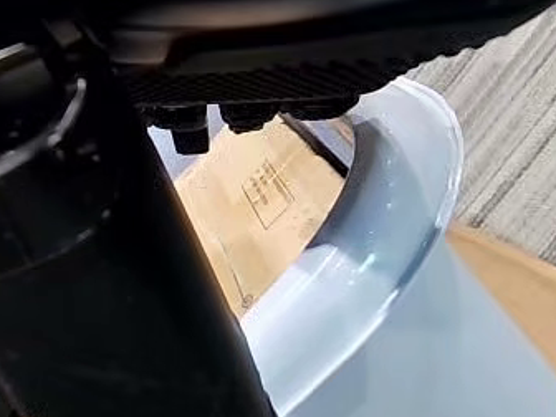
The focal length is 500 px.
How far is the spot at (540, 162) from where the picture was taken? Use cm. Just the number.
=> 69.2
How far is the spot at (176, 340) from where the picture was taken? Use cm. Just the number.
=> 6.9
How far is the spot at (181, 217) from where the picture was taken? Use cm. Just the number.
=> 7.1
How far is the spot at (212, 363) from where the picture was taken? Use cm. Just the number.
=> 7.3
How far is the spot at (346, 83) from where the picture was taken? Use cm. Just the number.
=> 7.6
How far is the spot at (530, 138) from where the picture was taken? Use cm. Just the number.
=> 72.3
